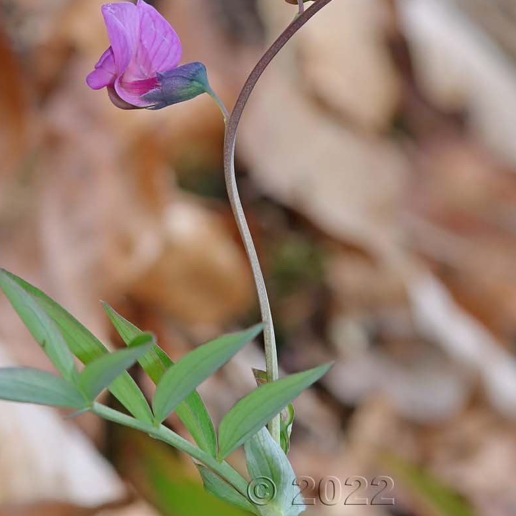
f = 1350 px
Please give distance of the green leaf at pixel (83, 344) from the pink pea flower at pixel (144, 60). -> Between the green leaf at pixel (83, 344) and the pink pea flower at pixel (144, 60), the distance is 0.047m.
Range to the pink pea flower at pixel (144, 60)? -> Measured from the camera, the pink pea flower at pixel (144, 60) is 0.221m away.
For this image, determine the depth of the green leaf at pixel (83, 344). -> Seen from the camera, the green leaf at pixel (83, 344) lies at a depth of 0.216m.
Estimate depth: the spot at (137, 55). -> From the lens, the spot at (137, 55) is about 0.220m away.
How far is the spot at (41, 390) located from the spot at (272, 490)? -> Taking depth into account, the spot at (41, 390) and the spot at (272, 490) are 0.042m apart.
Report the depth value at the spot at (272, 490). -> Measured from the camera, the spot at (272, 490) is 0.215m away.
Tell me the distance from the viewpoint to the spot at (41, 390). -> From where the picture was taken, the spot at (41, 390) is about 0.202m away.
